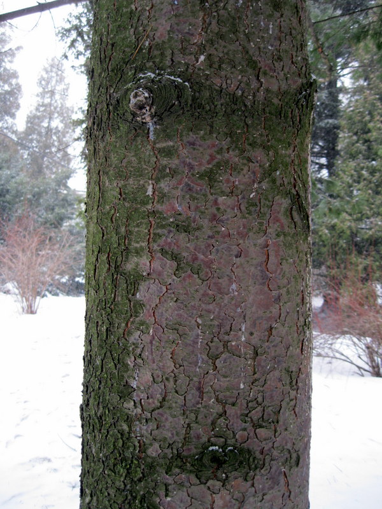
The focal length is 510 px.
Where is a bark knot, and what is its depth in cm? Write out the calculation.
Position in the image: (142, 105)
Opposite edges: (137, 88), (148, 123)
Apparent size = sqrt((148 - 137)**2 + (123 - 88)**2) = 37 px
Actual size ~ 5.1 cm
Depth = focal length * actual size / apparent size = 510 * 5.1 / 37 = 70.3 cm
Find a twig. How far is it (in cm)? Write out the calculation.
Position in the image: (141, 42)
Opposite edges: (130, 61), (151, 25)
Apparent size = sqrt((151 - 130)**2 + (61 - 25)**2) = 42 px
Actual size ~ 6.3 cm
Depth = focal length * actual size / apparent size = 510 * 6.3 / 42 = 76.5 cm
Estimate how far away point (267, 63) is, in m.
0.758
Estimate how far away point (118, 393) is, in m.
0.770
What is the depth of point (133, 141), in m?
0.757
